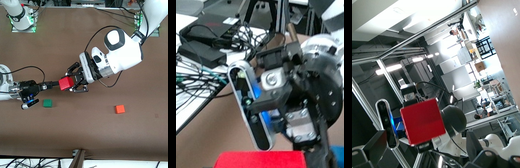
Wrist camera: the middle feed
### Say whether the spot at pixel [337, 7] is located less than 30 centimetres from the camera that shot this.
no

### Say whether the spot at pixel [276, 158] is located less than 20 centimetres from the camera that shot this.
yes

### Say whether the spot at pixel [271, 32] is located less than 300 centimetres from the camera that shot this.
yes

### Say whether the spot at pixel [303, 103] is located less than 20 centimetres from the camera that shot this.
no

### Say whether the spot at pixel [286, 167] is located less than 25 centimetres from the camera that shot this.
yes

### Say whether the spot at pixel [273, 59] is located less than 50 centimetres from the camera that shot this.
yes

